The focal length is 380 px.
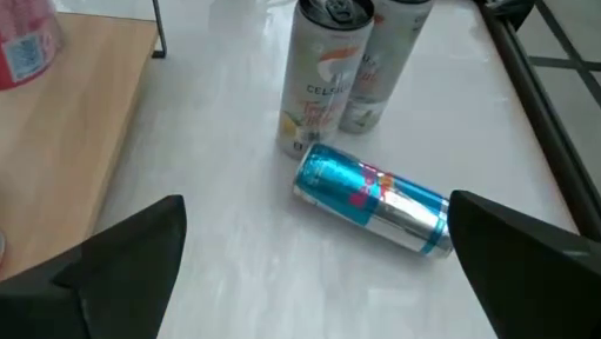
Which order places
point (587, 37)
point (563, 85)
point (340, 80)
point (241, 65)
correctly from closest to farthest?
point (340, 80) → point (241, 65) → point (563, 85) → point (587, 37)

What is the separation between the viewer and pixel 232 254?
32.1 cm

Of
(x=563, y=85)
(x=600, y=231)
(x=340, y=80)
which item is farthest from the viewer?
(x=563, y=85)

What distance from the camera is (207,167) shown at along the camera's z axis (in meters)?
0.363

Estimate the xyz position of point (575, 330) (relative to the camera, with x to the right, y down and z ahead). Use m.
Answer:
(0.049, 0.029, 0.072)

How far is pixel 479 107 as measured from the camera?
1.498 ft

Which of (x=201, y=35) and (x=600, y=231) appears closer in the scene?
(x=600, y=231)

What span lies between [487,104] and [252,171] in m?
0.297

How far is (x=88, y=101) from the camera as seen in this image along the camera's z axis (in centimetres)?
31.8

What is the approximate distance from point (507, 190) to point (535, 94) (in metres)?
0.144

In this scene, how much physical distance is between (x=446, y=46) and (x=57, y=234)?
496 mm

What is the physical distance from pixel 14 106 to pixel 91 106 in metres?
0.063

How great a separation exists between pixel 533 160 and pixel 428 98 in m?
0.129

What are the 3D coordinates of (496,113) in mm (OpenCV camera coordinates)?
(230, -66, 456)

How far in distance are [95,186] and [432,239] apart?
0.261 meters

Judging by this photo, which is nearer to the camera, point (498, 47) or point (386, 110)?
point (386, 110)

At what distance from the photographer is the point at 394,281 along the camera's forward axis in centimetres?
32.8

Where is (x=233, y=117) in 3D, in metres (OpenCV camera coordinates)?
(-0.072, -0.056, 0.401)

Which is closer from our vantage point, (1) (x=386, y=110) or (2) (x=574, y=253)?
(2) (x=574, y=253)

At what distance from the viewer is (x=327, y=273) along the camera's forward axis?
0.324m

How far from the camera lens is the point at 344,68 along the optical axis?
284 millimetres

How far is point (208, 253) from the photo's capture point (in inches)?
12.54

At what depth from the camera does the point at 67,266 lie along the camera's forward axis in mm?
62
